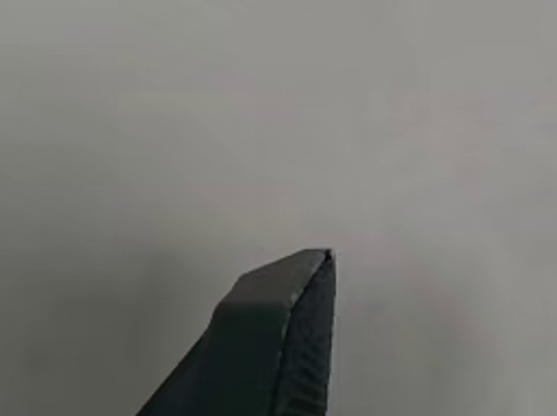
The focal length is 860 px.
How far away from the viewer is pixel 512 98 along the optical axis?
15.9 cm

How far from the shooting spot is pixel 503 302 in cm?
13.4

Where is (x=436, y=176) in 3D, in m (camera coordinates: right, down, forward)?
(0.028, -0.005, 0.147)

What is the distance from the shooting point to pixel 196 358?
75 millimetres

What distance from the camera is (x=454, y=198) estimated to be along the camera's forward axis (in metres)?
0.145

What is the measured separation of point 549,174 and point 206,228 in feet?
0.206

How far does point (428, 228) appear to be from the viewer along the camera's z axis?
14.1 centimetres

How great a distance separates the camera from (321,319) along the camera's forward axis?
3.58 inches

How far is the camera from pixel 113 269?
0.414 feet

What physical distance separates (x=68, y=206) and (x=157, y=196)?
0.013 metres

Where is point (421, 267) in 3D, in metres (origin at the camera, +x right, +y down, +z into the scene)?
(0.023, 0.010, 0.136)

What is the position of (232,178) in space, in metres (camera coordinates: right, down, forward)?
(-0.007, -0.005, 0.140)

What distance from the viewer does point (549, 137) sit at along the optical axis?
15.5 centimetres

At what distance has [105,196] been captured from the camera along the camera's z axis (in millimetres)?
134
